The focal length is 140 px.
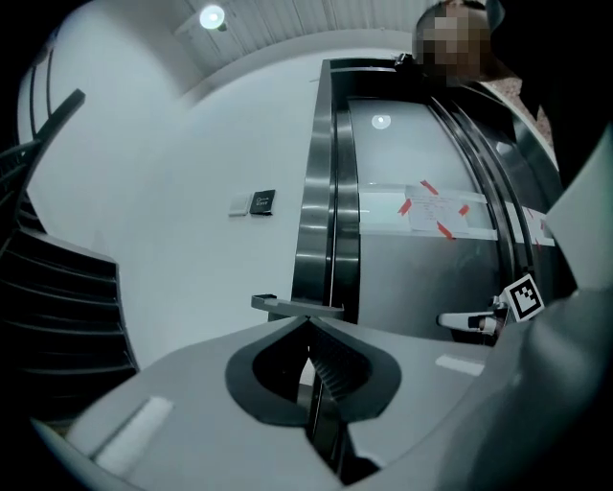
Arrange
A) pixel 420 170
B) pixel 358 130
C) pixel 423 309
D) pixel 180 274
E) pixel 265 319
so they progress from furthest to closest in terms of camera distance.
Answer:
pixel 358 130
pixel 420 170
pixel 180 274
pixel 423 309
pixel 265 319

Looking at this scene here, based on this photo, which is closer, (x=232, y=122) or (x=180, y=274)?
(x=180, y=274)

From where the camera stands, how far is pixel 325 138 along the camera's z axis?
44.9 cm

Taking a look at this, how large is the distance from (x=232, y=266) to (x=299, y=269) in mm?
249

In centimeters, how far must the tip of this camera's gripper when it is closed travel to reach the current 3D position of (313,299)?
21.4

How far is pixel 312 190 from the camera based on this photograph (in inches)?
15.52

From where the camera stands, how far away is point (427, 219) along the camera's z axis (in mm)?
496

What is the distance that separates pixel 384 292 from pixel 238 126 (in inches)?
48.24

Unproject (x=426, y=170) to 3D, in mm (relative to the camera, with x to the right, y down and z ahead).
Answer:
(601, -374, 550)

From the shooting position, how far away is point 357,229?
0.551m

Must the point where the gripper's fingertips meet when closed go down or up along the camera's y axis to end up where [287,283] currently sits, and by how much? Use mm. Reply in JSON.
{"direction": "down", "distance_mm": 51}

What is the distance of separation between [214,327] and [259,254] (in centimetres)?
29.5

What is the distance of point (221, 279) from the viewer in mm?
438

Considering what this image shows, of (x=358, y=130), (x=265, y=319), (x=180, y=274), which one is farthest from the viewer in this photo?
(x=358, y=130)

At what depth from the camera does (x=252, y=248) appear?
44.3cm

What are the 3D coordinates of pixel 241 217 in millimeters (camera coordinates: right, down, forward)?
(-231, -100, 490)

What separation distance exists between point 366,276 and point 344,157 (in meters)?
0.590

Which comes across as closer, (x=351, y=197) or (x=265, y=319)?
(x=265, y=319)

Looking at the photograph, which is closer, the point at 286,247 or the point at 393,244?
the point at 286,247

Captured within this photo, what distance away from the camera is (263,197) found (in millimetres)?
477

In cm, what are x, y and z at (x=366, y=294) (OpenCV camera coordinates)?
(22.1, 18.3, 49.2)

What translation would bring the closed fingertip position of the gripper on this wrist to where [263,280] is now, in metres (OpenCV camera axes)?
(-0.130, 0.049, 0.293)

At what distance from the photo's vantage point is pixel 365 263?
1.716 feet

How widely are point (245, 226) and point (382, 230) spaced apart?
1.699 ft

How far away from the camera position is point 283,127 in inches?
23.48

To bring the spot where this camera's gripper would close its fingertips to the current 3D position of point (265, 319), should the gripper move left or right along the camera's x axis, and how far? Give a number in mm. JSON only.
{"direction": "left", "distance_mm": 119}

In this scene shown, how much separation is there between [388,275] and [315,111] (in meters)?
0.772
